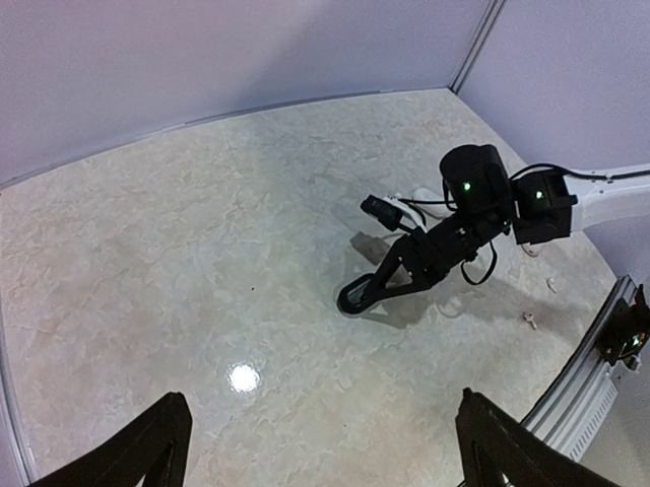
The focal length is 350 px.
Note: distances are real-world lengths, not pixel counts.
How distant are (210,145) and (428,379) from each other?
50.3 centimetres

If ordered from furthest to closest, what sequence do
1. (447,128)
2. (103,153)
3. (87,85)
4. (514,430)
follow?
(447,128)
(103,153)
(87,85)
(514,430)

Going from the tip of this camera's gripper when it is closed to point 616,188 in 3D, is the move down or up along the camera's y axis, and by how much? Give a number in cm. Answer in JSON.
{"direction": "up", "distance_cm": 11.1}

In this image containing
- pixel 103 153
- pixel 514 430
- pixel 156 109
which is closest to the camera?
pixel 514 430

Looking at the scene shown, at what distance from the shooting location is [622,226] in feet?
2.091

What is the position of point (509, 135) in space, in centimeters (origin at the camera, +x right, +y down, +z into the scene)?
(53.2, -29.5, 85.8)

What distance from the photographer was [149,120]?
545 millimetres

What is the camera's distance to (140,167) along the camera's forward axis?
50.7cm

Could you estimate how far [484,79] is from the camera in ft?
2.813

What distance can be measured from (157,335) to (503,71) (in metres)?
1.004

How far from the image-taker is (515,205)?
1.164 feet

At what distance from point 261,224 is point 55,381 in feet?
1.170

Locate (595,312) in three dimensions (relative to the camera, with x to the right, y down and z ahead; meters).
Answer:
(0.565, 0.153, 0.551)

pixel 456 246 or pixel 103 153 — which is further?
pixel 103 153

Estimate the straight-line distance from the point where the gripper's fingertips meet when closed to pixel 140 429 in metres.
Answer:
0.052

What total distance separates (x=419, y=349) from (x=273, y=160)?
0.379 metres

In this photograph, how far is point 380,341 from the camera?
43.4 cm

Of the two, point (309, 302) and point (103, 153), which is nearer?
point (309, 302)

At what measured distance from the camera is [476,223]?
1.238ft

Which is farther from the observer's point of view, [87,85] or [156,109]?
[156,109]

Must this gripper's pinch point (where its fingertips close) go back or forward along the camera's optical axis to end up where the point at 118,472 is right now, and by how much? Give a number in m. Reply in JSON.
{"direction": "back", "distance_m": 0.034}

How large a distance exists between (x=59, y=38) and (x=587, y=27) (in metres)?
1.038

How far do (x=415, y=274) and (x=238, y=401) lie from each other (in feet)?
0.822

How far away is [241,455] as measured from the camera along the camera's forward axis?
322 millimetres

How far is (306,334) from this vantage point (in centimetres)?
41.9

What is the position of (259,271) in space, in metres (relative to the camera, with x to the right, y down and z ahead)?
(-0.083, 0.043, 0.454)

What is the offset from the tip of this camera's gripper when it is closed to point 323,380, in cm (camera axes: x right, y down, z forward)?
(0.1, 11.7, 29.7)
